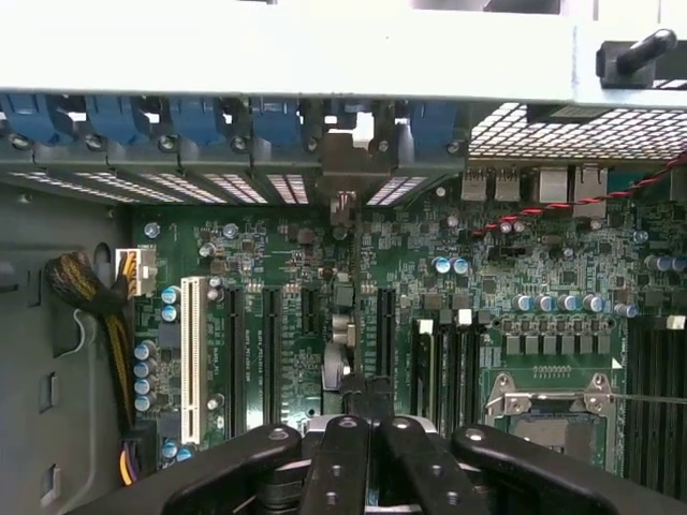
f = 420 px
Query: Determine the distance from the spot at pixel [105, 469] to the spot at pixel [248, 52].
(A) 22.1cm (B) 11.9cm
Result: A
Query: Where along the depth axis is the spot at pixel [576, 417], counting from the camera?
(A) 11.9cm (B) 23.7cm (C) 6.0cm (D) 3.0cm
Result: B
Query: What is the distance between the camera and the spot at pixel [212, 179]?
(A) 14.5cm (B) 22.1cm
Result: A
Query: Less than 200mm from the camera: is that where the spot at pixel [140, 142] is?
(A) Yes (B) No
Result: A
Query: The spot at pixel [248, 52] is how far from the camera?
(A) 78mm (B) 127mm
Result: A
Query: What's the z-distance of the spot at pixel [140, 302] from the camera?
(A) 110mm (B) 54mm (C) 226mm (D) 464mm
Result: C
